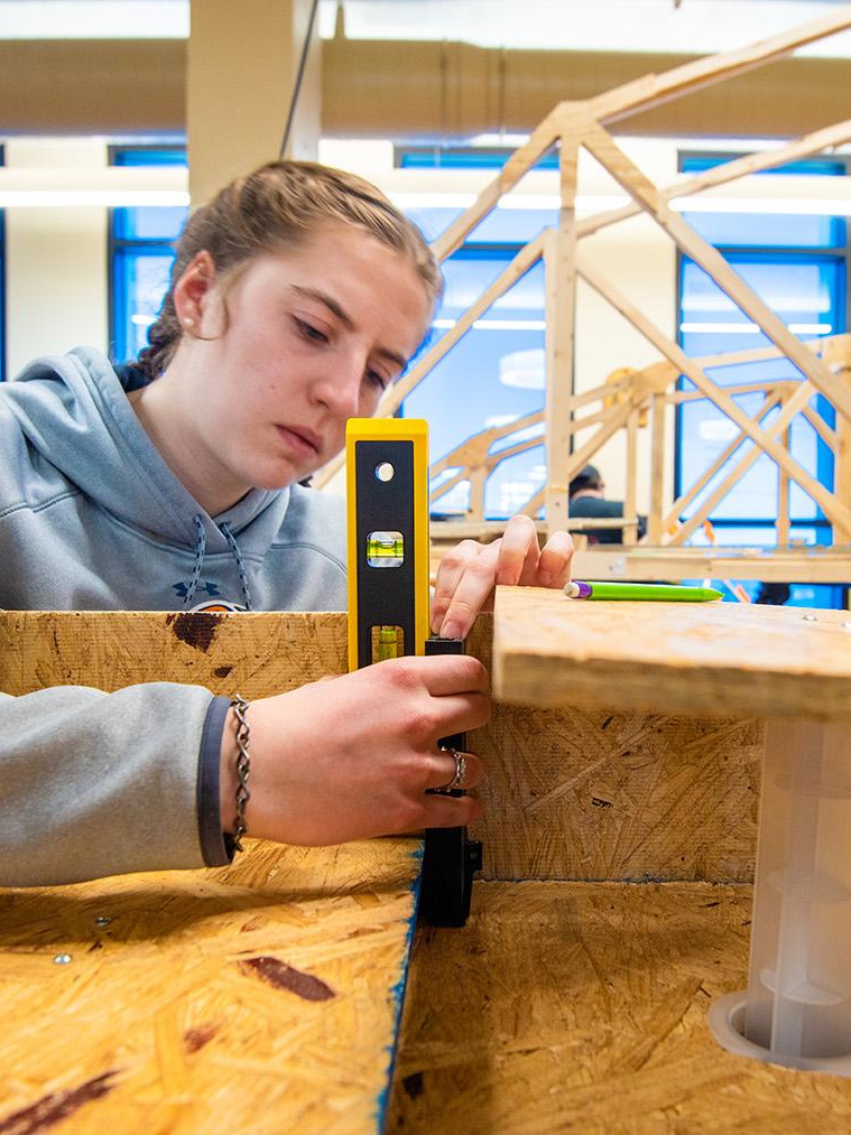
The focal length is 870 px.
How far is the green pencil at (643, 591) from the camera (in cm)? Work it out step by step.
Edge pixels: (564, 589), (723, 595)
Real size parallel to the image plane ≈ 14.5 cm
Size in the image = sqrt((723 - 564)^2 + (595 - 589)^2) = 159 px
Depth = focal length * real size / size in the image = 870 * 14.5 / 159 = 79.3 cm
